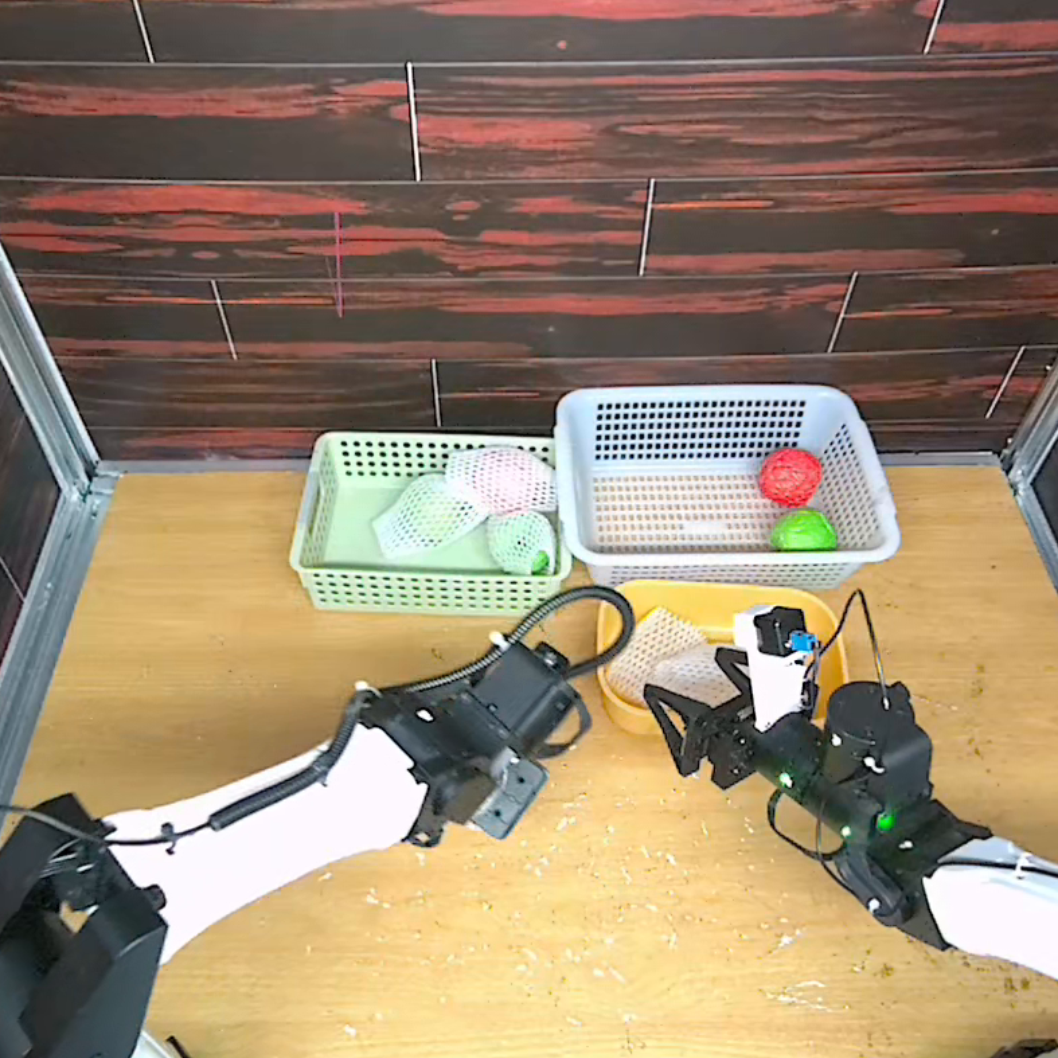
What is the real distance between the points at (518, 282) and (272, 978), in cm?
71.0
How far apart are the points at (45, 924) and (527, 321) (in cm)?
78.2
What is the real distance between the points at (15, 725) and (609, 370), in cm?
75.9
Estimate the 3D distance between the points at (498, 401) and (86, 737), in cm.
58.0
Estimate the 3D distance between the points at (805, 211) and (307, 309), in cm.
52.4
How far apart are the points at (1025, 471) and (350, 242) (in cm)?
87.9
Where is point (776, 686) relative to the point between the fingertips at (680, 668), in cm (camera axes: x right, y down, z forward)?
5.2, 0.1, -10.8
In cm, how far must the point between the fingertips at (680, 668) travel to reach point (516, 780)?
18.0
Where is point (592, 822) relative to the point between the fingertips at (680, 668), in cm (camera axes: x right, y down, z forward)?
-6.9, 15.4, 8.2
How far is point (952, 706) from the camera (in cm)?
101.1
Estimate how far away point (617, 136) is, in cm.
91.2
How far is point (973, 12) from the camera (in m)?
0.834
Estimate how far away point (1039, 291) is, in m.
1.071
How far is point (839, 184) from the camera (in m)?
0.962
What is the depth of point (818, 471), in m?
1.151
